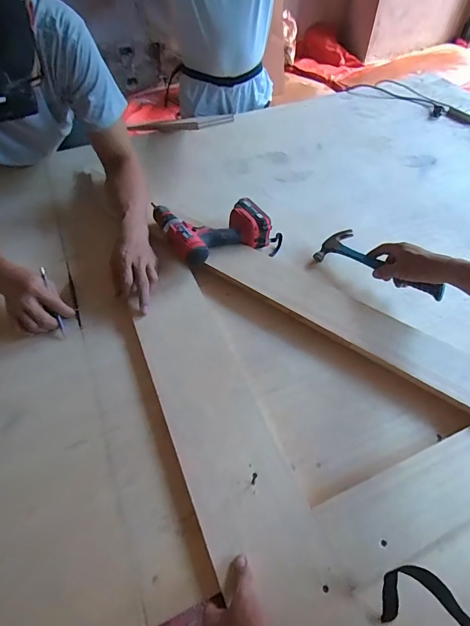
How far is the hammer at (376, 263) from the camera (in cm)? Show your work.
Edges: (320, 248), (445, 288)
Actual size across the line of sight ≈ 27.4 cm
Size in pixels = √((445 − 320)² + (288 − 248)²) = 131 px
Focal length ≈ 350 px
Depth = focal length × actual size / size in pixels = 350 × 27.4 / 131 = 73.2 cm
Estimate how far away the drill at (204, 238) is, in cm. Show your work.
Edges: (167, 241), (281, 233)
Actual size across the line of sight ≈ 26.6 cm
Size in pixels = √((281 − 167)² + (241 − 233)²) = 114 px
Depth = focal length × actual size / size in pixels = 350 × 26.6 / 114 = 81.7 cm
